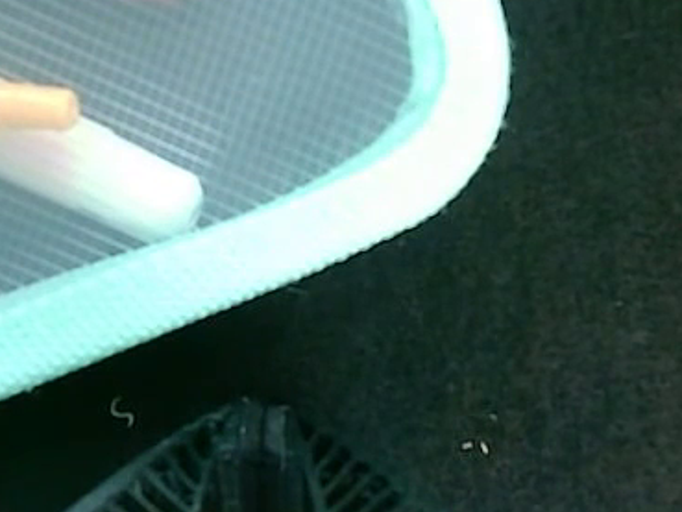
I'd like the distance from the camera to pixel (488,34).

Close to 12 cm.

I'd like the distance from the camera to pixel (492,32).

Close to 12 cm.

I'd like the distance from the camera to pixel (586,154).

Close to 13 cm.

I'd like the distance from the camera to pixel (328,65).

Close to 13 cm.

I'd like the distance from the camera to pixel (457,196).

Close to 13 cm.

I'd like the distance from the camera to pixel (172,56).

Close to 13 cm.

